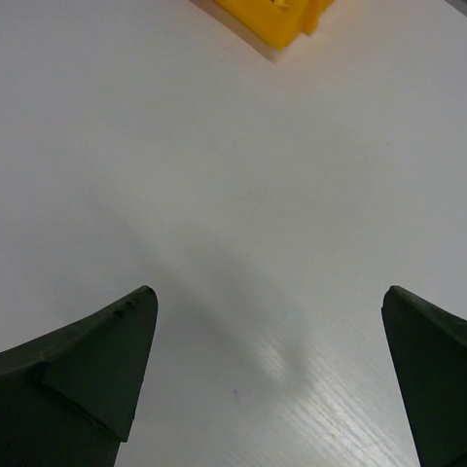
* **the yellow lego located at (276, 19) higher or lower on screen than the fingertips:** higher
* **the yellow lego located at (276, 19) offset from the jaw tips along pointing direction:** 284 millimeters
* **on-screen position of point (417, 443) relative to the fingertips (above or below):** below
